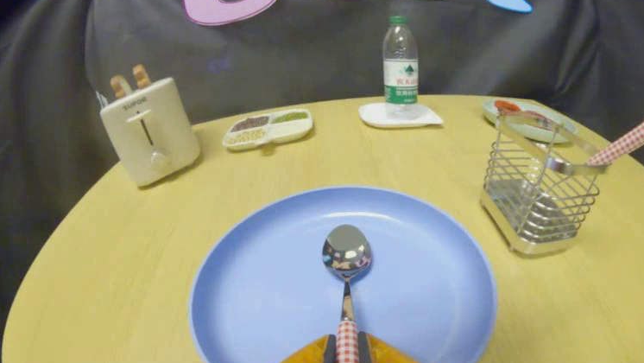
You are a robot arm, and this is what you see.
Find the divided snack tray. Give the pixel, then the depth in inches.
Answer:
(268, 129), 19.3 inches
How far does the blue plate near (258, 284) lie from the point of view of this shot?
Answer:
7.8 inches
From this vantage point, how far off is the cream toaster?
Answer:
14.4 inches
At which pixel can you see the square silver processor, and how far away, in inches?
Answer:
I can't spot any square silver processor.
